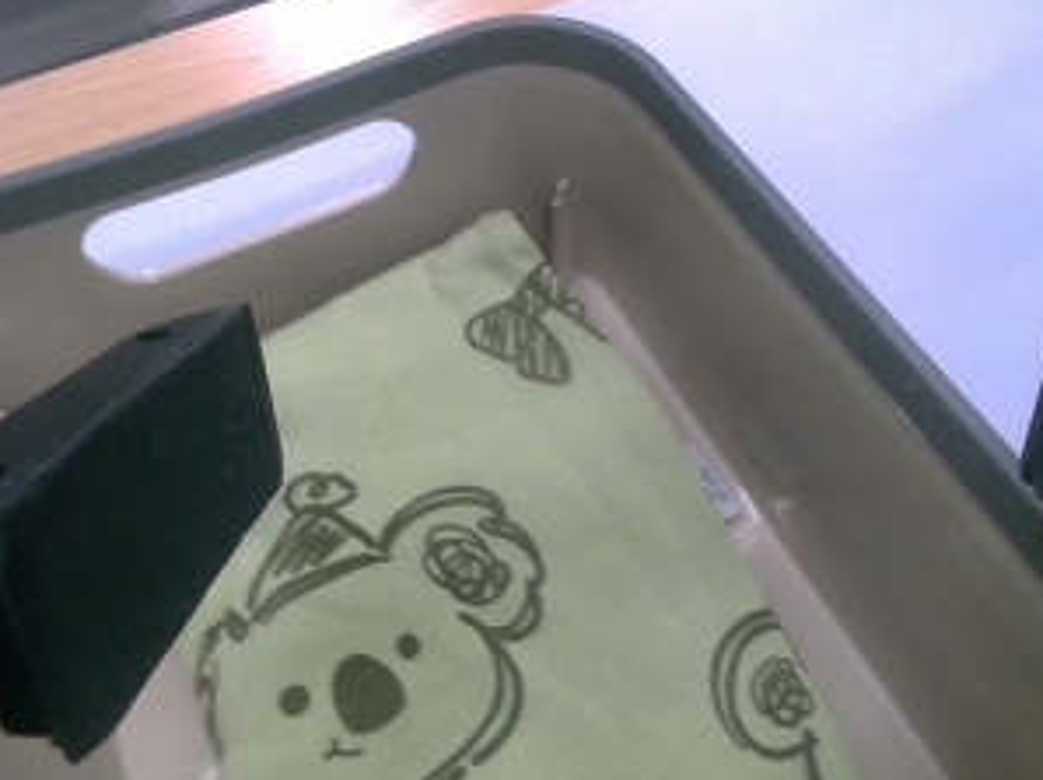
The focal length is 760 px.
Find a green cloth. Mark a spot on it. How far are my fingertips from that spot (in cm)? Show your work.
Where the fingertips would meet: at (632, 369), depth ≈ 10.8 cm
Green cloth: at (488, 648), depth ≈ 16.4 cm
Ahead = object depth − fingertip depth = 16.4 − 10.8 = 5.6 cm
Right of the fingertips ≈ -2.9 cm
Down from the fingertips ≈ 5.8 cm
Total distance = √(ahead² + right² + down²) = √(5.6² + (-2.9)² + 5.8²) = 8.6 cm
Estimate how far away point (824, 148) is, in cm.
29.6
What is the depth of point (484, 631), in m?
0.165
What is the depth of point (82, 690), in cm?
6.1
